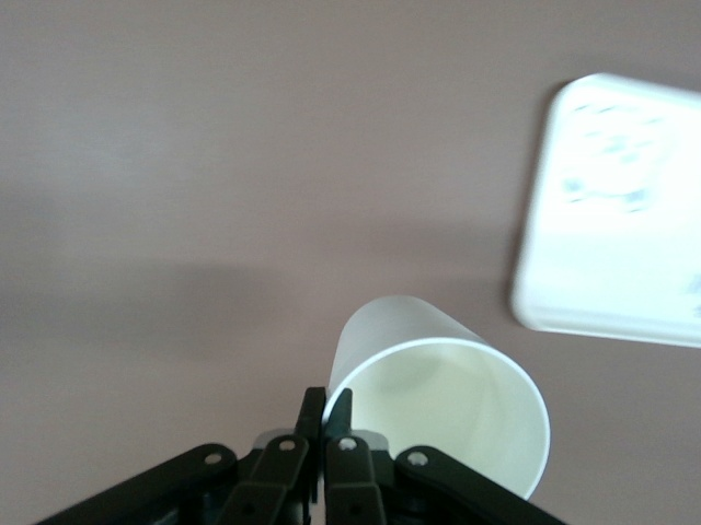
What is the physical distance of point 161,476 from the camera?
10.5 cm

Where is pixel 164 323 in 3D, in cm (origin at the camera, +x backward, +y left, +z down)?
(-35.0, 15.7, 4.6)

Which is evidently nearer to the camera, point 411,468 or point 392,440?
point 411,468

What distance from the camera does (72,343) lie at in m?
0.34

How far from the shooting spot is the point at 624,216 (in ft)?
1.26

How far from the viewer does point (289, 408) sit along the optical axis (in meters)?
0.38

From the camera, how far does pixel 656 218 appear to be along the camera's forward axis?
0.39 metres

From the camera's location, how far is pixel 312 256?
0.36 meters

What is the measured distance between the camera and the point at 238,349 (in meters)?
0.36

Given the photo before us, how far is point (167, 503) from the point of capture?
0.317ft

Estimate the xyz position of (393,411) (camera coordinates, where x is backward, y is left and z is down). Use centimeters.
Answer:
(-21.5, -2.0, 7.3)

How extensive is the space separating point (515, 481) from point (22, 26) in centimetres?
41.4

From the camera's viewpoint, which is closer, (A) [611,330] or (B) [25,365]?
(B) [25,365]

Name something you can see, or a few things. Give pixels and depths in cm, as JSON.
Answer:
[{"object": "cup", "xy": [438, 384], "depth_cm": 21.5}]

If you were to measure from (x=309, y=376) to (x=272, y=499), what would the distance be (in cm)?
28.7

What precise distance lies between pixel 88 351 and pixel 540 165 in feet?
1.35

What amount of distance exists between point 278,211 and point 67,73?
0.18m

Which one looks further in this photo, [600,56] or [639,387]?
[639,387]
